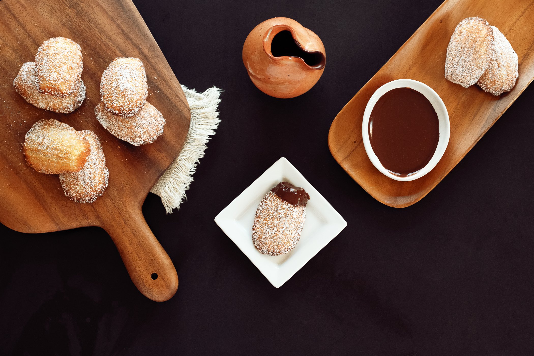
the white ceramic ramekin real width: 11.5 cm
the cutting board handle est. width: 5.4 cm
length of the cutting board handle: 13.4 cm
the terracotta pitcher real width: 9.5 cm
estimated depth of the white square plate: 54.4 cm
